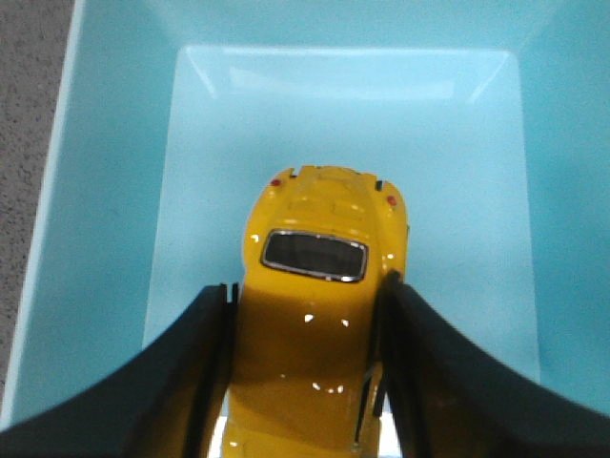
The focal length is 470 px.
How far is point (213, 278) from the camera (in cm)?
27.6
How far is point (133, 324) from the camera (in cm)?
24.8
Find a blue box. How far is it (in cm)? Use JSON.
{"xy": [473, 104], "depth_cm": 29.4}
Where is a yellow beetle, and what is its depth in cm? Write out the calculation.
Location: (327, 229)
Edges: (240, 307), (372, 321)
Span in pixels = √((372 - 240)² + (321 - 307)²) = 133 px
Real span ≈ 3.2 cm
Depth = focal length × real span / span in pixels = 470 × 3.2 / 133 = 11.3 cm
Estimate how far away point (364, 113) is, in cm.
29.5
